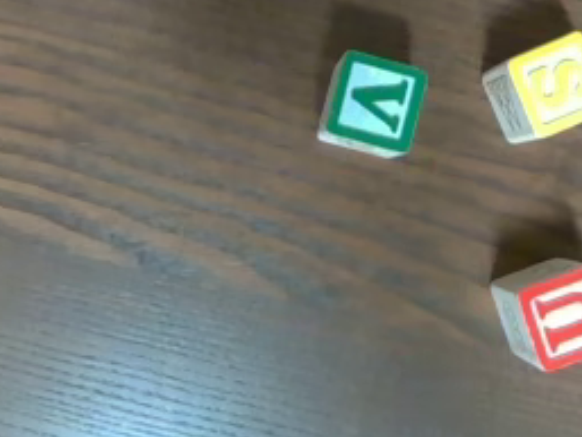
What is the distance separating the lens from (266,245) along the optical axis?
0.286 meters

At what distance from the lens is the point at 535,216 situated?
29.3 centimetres

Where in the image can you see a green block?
(374, 100)

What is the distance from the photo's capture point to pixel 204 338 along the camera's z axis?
286mm

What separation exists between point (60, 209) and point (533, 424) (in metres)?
0.202

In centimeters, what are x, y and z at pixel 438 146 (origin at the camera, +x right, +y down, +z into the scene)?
(5.7, -2.9, 29.0)

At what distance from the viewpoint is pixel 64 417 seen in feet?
0.930

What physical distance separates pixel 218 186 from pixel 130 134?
4.0cm

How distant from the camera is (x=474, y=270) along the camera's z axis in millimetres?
292

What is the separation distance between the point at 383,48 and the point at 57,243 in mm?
148

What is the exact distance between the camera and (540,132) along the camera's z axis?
10.28 inches

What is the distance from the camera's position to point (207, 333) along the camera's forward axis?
286 millimetres

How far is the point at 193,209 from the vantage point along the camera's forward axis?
28.4cm

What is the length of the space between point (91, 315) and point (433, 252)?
5.31 inches

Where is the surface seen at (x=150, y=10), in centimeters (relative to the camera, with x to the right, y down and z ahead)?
(-5.5, -8.1, 28.2)
